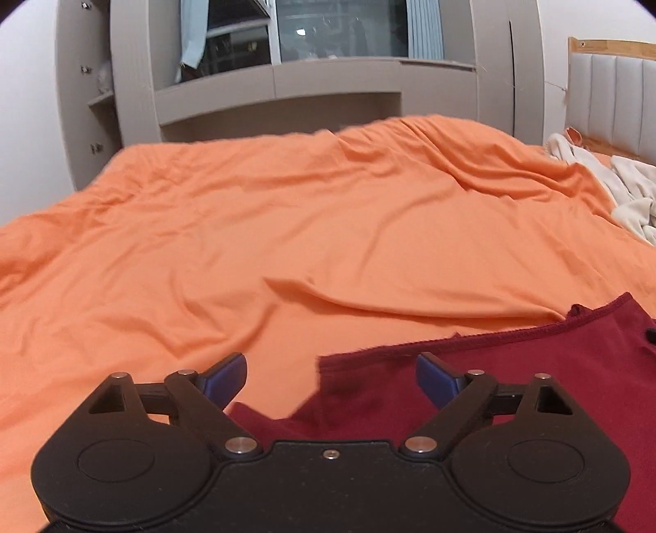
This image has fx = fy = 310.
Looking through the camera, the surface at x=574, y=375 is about 18.7 cm away.
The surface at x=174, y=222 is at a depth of 58.4 cm.
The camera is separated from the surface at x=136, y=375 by 23.9 cm.
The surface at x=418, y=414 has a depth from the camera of 18.3 cm.
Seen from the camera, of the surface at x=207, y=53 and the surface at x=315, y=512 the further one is the surface at x=207, y=53.
